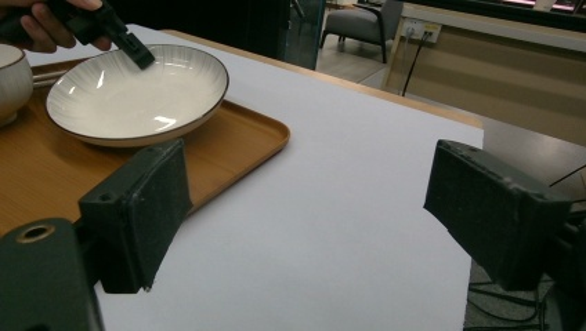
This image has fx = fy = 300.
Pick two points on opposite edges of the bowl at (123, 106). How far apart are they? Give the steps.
True span ≈ 18.3 cm
Edge pixels: (47, 109), (227, 84)
Span in pixels = √((227 - 47)² + (109 - 84)²) = 182 px
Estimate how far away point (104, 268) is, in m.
0.072
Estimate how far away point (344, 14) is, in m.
3.136
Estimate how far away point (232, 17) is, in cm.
143.0
